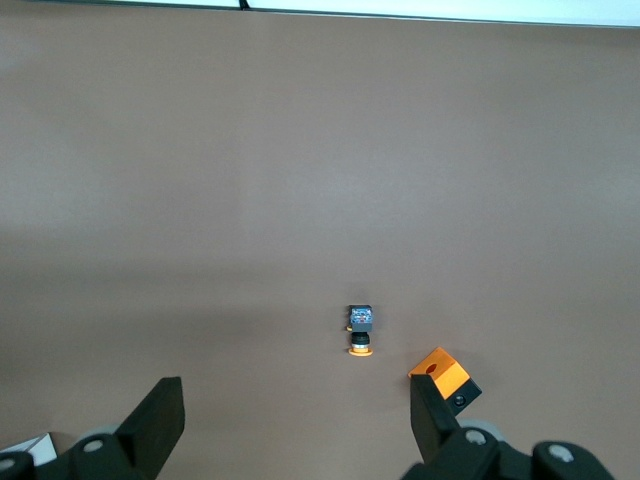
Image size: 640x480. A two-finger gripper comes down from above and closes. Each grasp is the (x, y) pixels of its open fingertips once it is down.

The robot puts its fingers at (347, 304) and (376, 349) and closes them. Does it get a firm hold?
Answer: Yes

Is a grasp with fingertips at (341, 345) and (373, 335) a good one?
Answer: Yes

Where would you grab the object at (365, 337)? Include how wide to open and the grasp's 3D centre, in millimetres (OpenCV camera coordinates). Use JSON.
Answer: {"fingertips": [[340, 329], [375, 328]], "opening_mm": 57, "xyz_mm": [58, 142, 630]}

